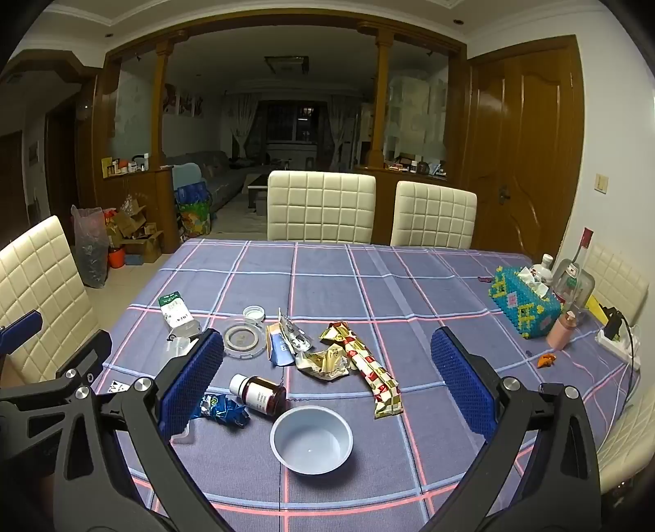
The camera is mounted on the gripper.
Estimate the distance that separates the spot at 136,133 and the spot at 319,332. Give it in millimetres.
Roughly 2909 millimetres.

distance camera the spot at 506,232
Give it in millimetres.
The spot at 506,232 sits about 1457 millimetres away.

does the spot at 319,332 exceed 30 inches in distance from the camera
No.

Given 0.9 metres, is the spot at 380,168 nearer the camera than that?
No.

